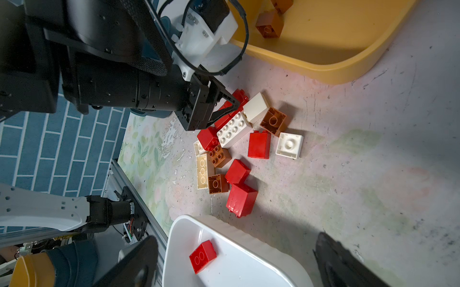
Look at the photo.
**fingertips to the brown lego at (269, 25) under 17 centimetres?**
No

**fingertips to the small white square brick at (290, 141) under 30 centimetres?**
Yes

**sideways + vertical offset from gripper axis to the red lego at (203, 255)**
5.2 centimetres left, 20.6 centimetres down

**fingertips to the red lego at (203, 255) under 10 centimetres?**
No

